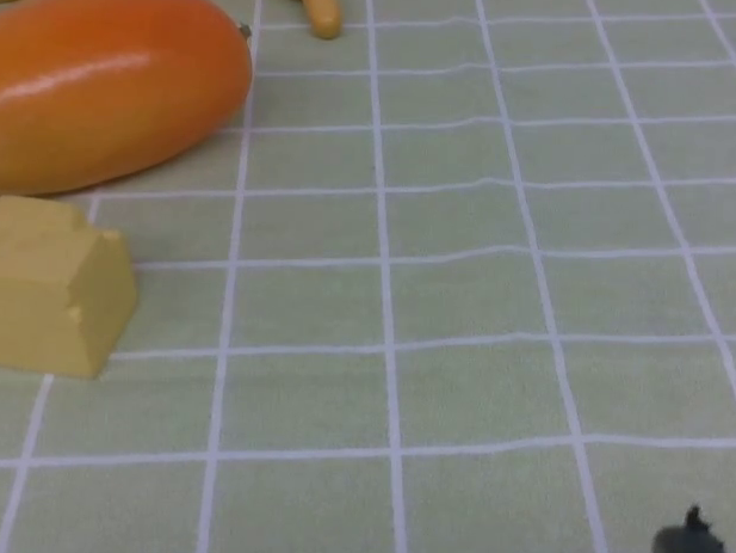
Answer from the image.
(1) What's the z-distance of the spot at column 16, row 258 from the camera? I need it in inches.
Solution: 11.5 in
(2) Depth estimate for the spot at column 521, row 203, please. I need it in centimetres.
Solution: 36.4 cm
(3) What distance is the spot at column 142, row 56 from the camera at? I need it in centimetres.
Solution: 35.4 cm
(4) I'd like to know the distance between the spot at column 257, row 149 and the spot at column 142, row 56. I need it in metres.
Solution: 0.056 m
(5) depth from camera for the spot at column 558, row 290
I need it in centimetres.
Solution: 33.0 cm
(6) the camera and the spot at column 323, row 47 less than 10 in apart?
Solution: no
